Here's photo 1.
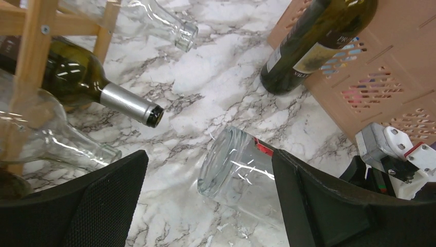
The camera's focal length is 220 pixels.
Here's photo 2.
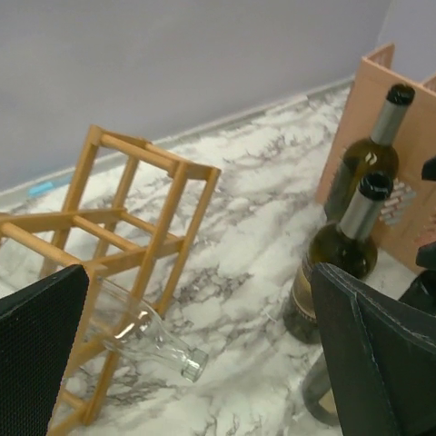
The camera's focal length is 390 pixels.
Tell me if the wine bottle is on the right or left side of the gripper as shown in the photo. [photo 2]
right
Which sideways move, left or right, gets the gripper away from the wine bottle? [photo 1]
left
